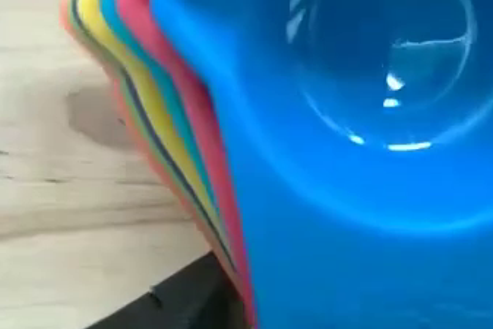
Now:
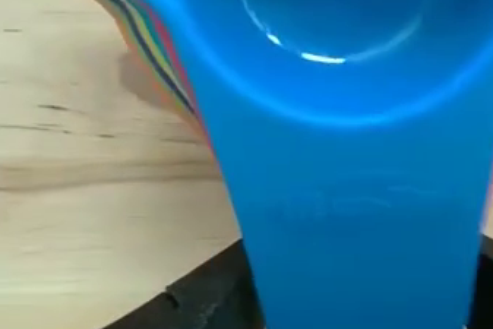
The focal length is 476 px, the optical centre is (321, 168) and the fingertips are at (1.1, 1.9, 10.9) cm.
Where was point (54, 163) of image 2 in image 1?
out of view
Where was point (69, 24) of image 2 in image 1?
[16, 62]
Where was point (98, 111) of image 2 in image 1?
[43, 155]
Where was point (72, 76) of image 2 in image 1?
[19, 118]
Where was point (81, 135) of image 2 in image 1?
[25, 181]
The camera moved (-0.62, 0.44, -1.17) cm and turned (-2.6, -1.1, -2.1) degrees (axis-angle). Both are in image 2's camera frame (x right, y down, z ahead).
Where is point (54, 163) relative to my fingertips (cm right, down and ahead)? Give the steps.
Match in image 1: out of view, so can't triangulate
Estimated depth ≈ 13.9 cm
Right of the camera = (x - centre x) × depth / focal length = (54 - 321) × 13.9 / 476 = -7.8 cm
Down from the camera = (y - centre y) × depth / focal length = (163 - 168) × 13.9 / 476 = -0.1 cm
From the fingertips = (right, down, depth) - fingertips = (-7.8, -0.1, 13.9) - (1.1, 1.9, 10.9) = (-8.9, -2.0, 3.0) cm
Between the fingers? no
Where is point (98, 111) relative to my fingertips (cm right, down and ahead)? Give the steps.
Match in image 1: (43, 155)
Lens distortion: small
Without the rotation = (43, 155) rotated by (2.6, 1.1, 2.1) degrees = (55, 124)
Parallax in x = 55 - 98 = -43 px
Pixels from centre = 55 - 321 = -266 px
Depth = (focal length × move right - pixels from centre × move ahead) / parallax = (476 × (-0.62) - (-266) × (-1.17)) / (-43) = (-295.12 - 311.22) / (-43) = -606.34 / (-43) = 14.1 cm
Right of the camera = (x - centre x) × depth / focal length = (98 - 321) × 14.1 / 476 = -6.6 cm
Down from the camera = (y - centre y) × depth / focal length = (111 - 168) × 14.1 / 476 = -1.7 cm
From the fingertips = (right, down, depth) - fingertips = (-6.6, -1.7, 14.1) - (1.1, 1.9, 10.9) = (-7.7, -3.6, 3.2) cm
Between the fingers? no
